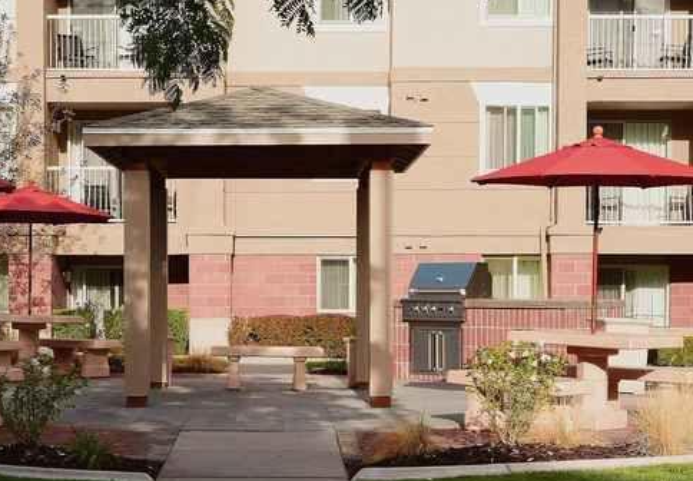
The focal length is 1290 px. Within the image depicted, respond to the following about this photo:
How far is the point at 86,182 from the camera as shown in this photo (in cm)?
2892

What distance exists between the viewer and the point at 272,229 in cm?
2832

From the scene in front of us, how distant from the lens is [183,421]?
42.3 feet

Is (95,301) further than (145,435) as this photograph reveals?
Yes

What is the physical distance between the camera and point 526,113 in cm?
2854

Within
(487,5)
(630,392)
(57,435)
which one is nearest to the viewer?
(57,435)

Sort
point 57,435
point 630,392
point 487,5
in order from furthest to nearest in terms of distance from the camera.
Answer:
point 487,5 > point 630,392 > point 57,435

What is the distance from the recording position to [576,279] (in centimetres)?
2796

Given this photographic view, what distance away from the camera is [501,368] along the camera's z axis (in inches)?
439

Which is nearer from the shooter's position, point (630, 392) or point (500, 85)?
point (630, 392)

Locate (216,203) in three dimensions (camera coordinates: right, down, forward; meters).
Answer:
(-2.85, -0.80, 28.29)

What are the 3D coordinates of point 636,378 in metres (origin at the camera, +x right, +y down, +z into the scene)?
(2.83, 1.36, 12.71)

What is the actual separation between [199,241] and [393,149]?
13.3 m

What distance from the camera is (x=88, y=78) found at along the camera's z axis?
2810 centimetres

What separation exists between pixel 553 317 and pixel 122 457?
9297 millimetres

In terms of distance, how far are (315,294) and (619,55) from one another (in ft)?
28.1

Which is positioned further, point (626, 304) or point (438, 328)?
point (626, 304)

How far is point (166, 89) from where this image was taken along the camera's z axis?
5864 millimetres

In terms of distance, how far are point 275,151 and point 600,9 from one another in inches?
663

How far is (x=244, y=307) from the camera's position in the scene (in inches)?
1108

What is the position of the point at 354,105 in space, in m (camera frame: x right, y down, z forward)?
(0.16, -2.93, 28.41)

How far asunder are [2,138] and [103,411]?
13.9 meters

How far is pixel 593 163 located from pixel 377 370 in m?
3.33
